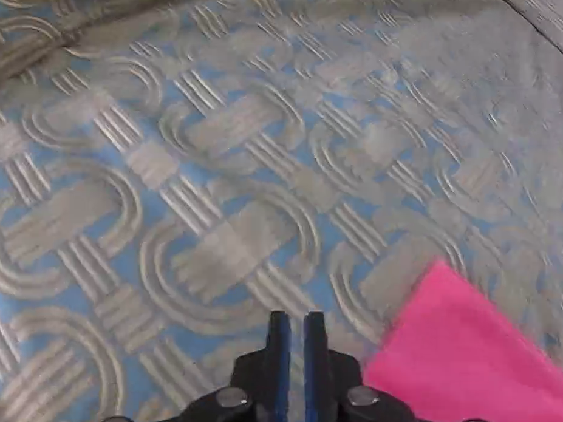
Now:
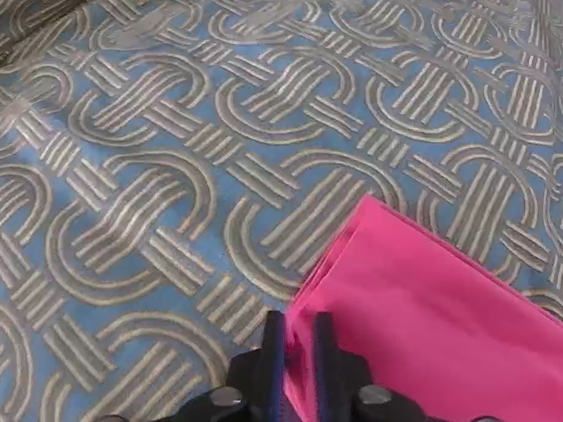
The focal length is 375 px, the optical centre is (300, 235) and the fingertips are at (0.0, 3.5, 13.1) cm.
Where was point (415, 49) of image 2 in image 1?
[472, 129]
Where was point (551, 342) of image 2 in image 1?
[560, 391]
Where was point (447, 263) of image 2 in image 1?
[494, 324]
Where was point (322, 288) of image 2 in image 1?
[405, 340]
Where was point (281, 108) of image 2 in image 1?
[370, 166]
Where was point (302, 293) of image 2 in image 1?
[391, 342]
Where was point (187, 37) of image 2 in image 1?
[277, 72]
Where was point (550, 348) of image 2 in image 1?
[559, 396]
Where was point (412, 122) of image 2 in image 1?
[471, 198]
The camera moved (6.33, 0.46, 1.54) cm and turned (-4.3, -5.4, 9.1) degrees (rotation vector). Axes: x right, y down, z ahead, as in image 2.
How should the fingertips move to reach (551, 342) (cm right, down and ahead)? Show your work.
Same point in image 1: (560, 391)
Lens distortion: too large to triangulate
Depth ≈ 14.0 cm
Right of the camera ≈ 11.6 cm
Down from the camera ≈ 5.0 cm
Offset = (right, down, depth) - fingertips = (11.6, 5.0, 14.0) - (0.0, 3.5, 13.1) = (11.6, 1.5, 0.9) cm
Between the fingers? no
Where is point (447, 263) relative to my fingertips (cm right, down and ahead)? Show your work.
Same point in image 1: (494, 324)
Lens distortion: too large to triangulate
Depth ≈ 15.3 cm
Right of the camera ≈ 6.4 cm
Down from the camera ≈ 1.2 cm
Offset = (right, down, depth) - fingertips = (6.4, 1.2, 15.3) - (0.0, 3.5, 13.1) = (6.4, -2.3, 2.2) cm
Between the fingers? no
